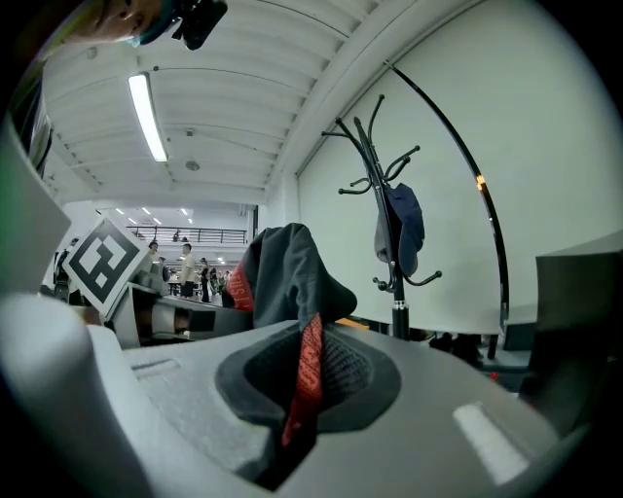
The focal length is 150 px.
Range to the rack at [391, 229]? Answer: Around 40.4 cm.
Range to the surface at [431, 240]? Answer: Around 60.1 cm.
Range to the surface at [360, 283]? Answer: Around 100.6 cm.
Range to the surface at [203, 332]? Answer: Around 9.9 cm.
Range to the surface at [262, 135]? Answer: Around 168.1 cm.
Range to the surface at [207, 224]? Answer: Around 348.4 cm.
